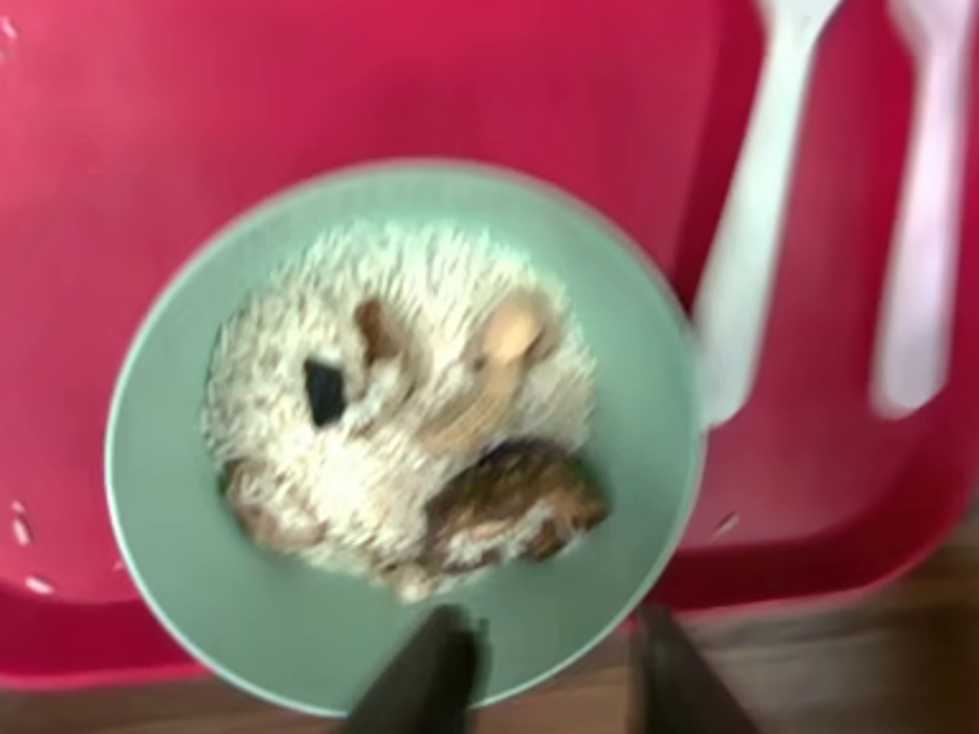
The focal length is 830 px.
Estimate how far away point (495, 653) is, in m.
0.196
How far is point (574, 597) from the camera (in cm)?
19.7
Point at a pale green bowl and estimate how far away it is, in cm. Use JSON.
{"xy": [291, 628], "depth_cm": 19.0}
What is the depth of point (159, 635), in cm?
20.2
